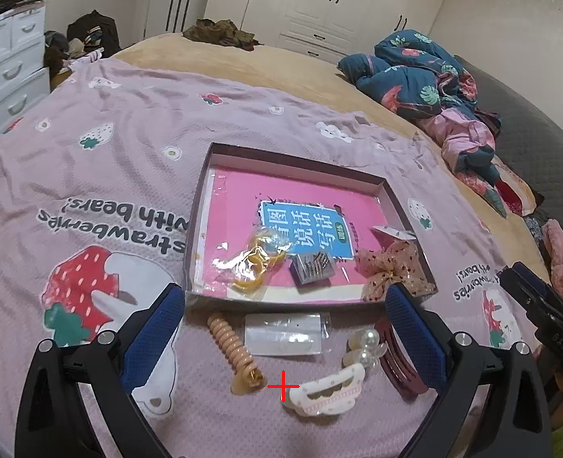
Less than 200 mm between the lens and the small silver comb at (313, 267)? No
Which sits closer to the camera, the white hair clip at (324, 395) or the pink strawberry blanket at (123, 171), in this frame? The white hair clip
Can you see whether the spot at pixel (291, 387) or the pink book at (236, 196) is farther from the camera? The pink book at (236, 196)
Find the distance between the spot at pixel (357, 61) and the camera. About 1093 mm
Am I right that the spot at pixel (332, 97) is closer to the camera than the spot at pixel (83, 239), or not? No
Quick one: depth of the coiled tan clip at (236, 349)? About 191 mm
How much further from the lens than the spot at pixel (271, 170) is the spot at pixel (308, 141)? About 95 mm
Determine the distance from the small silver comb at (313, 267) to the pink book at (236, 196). About 143 mm
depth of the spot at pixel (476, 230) About 475 mm
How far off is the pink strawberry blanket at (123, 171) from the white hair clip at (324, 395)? About 348 mm
